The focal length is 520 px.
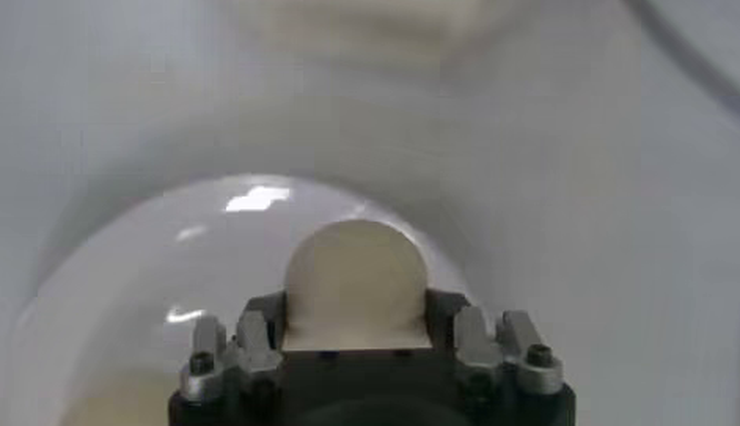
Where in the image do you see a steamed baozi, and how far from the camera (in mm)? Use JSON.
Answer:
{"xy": [357, 283], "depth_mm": 230}

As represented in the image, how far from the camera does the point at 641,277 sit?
396 millimetres

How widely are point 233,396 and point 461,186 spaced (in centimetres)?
26.5

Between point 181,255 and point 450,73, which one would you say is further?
point 450,73

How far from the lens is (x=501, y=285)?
38.2 centimetres

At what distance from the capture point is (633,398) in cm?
39.1

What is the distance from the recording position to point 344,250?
234mm

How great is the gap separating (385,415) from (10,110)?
0.347 m

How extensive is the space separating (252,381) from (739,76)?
44.7cm

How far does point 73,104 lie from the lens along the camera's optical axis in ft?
1.143

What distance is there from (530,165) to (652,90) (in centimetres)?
11.7

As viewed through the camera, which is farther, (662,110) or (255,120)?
(662,110)

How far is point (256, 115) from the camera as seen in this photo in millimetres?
365

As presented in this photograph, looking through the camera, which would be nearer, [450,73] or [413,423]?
[413,423]

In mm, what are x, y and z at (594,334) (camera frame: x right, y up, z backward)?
(163, -87, -389)

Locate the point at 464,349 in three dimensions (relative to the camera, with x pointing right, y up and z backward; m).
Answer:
(0.030, -0.043, -0.170)

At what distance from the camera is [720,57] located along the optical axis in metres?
0.416

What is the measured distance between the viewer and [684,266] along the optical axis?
0.401 meters
